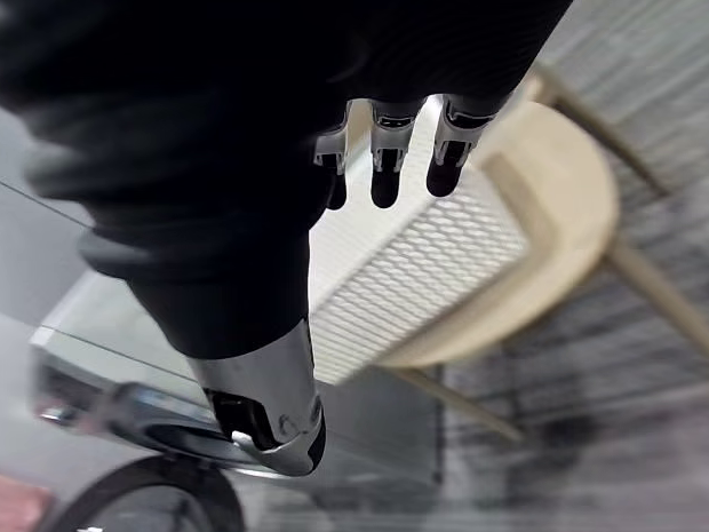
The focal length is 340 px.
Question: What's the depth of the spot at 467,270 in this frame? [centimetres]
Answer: It's roughly 40.5 cm from the lens.

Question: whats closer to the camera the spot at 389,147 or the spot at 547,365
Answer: The closer one is the spot at 389,147.

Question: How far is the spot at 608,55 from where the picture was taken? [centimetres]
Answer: Approximately 93.1 cm.

